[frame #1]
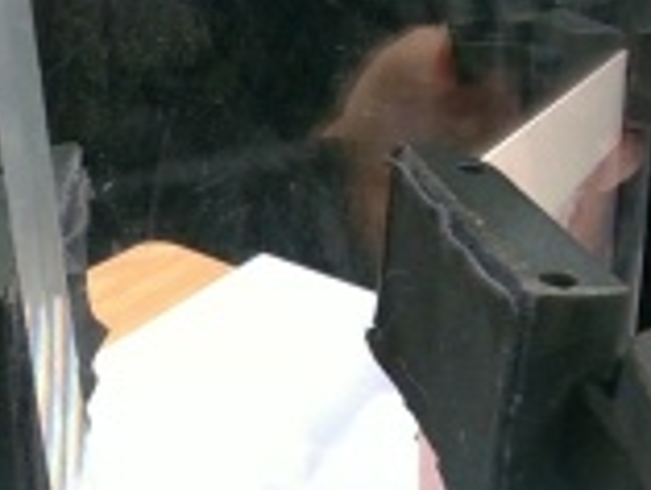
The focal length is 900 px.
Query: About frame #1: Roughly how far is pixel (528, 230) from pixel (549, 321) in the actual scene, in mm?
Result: 15 mm
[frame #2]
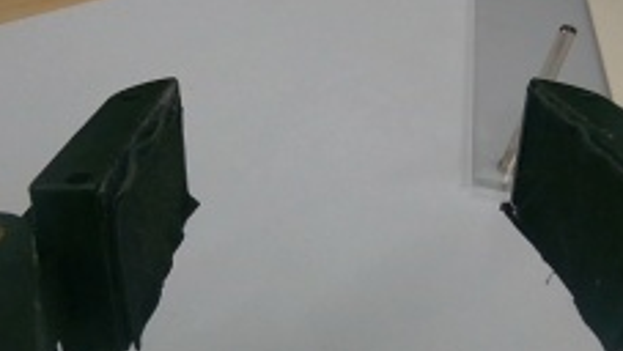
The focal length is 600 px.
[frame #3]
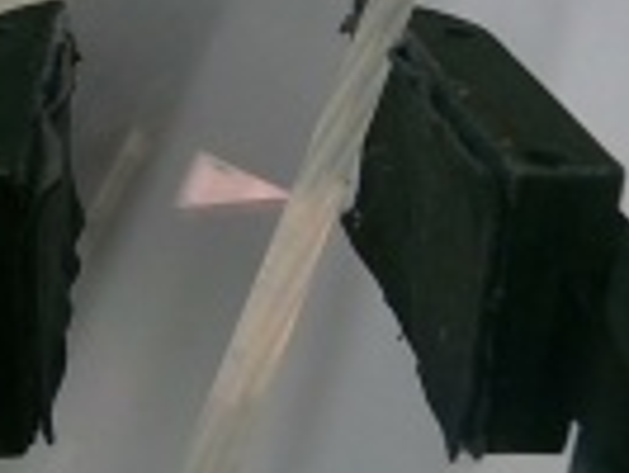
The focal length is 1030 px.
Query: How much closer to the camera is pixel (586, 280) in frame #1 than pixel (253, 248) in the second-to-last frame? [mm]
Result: 126 mm
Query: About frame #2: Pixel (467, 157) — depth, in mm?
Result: 256 mm
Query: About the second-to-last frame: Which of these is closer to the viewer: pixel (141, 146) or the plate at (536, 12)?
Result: pixel (141, 146)
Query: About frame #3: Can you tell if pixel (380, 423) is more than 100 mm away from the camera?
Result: yes
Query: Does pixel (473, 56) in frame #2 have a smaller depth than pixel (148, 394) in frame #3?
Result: no
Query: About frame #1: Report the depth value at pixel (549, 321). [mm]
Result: 85 mm
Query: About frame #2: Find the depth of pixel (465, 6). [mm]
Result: 356 mm
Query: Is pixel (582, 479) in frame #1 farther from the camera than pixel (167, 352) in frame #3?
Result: no
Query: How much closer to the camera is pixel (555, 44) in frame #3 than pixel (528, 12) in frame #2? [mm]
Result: 63 mm
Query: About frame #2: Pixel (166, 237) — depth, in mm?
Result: 96 mm
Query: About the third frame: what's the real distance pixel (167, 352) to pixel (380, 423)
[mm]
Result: 56 mm
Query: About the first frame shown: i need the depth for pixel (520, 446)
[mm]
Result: 89 mm
